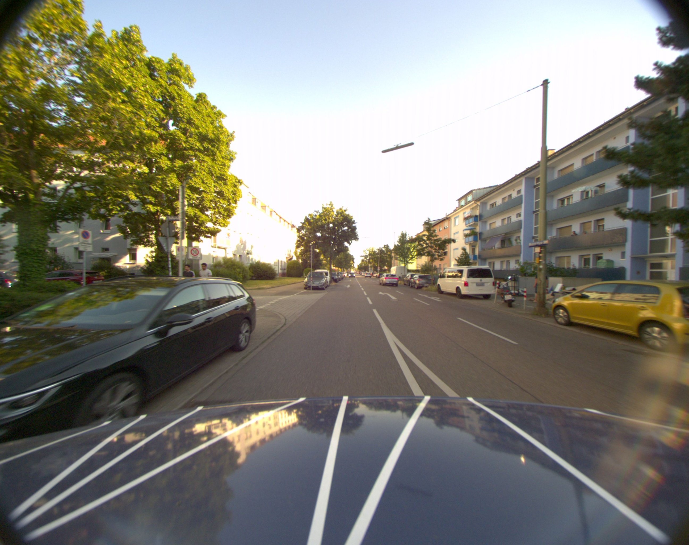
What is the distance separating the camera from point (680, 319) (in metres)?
4.81

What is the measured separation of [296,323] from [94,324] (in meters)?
4.98

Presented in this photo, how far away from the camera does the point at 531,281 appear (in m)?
16.6

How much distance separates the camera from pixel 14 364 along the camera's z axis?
6.62 ft

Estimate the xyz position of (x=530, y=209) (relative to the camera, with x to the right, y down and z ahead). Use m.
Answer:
(19.95, -7.05, 26.11)

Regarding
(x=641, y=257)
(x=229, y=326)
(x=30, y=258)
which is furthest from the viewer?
(x=641, y=257)

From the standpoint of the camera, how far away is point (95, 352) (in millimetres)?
2274

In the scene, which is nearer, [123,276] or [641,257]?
[641,257]

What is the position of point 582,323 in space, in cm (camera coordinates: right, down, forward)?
(666, 137, 681)

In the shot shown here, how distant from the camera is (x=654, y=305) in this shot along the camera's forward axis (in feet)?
17.0

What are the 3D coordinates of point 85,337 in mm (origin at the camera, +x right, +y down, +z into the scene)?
(-2807, 671, 2610)

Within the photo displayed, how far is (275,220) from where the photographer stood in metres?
43.5

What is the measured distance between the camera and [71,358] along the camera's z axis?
7.18ft

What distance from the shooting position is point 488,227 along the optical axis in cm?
3520

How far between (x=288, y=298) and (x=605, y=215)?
24.7 meters

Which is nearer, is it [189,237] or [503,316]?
[503,316]

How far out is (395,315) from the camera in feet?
30.2

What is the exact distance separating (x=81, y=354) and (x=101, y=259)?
1122 inches

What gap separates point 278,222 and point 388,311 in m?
39.8

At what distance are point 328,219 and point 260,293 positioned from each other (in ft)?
38.8

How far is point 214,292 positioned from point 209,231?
51.5 feet

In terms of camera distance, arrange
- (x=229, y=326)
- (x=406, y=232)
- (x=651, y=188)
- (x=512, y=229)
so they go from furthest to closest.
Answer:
(x=406, y=232), (x=512, y=229), (x=651, y=188), (x=229, y=326)

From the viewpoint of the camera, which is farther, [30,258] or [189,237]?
[189,237]
